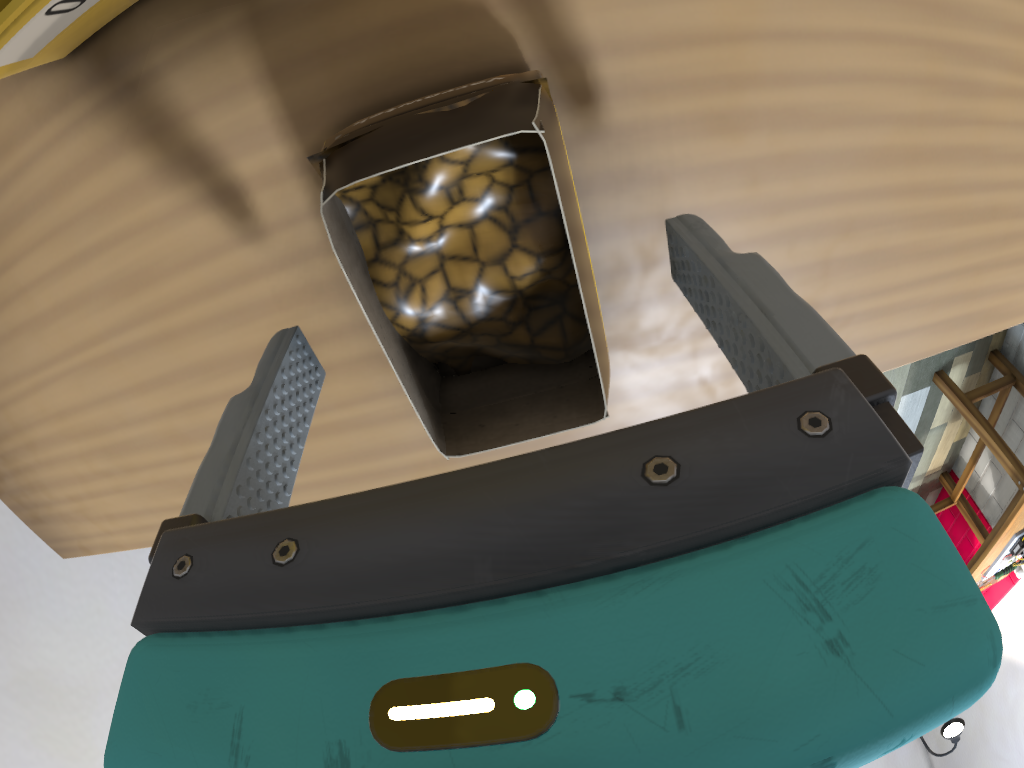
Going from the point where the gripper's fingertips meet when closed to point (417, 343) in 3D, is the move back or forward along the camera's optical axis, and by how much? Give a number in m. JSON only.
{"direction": "forward", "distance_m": 0.035}

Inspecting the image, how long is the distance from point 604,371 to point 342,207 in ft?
0.32

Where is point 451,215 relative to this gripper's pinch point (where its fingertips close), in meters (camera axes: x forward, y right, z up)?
(0.006, -0.010, 0.027)

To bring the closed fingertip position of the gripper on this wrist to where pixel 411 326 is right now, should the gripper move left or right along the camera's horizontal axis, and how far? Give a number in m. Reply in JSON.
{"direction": "left", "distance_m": 0.026}

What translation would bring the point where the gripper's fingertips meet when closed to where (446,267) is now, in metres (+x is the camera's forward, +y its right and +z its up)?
(0.020, -0.013, 0.014)

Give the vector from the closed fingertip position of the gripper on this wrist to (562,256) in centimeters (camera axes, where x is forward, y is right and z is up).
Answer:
(1.5, 2.5, 1.6)

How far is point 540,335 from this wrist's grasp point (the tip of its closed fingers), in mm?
47

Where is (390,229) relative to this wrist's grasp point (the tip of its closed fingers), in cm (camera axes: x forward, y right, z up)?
(0.6, -2.9, 2.3)

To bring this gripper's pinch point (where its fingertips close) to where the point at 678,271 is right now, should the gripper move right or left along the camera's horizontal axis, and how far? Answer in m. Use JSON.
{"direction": "right", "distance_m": 0.055}

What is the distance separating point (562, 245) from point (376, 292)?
0.201 feet

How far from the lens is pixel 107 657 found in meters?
0.63

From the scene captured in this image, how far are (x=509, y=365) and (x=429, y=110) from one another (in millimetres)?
112

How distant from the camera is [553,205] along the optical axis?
0.16 meters

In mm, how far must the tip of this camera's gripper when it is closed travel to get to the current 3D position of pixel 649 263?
77

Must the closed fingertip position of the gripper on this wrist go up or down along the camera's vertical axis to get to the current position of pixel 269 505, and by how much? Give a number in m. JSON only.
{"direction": "down", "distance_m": 0.053}

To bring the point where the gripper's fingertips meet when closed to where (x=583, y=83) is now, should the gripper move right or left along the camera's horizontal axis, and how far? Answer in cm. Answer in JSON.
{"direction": "right", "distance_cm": 3.1}

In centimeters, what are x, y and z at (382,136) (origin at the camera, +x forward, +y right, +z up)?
(12.4, -3.4, 6.4)

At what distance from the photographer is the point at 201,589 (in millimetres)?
63

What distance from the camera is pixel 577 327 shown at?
0.631ft

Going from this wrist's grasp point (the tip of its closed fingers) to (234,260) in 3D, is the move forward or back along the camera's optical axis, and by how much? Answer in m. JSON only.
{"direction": "forward", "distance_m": 0.026}
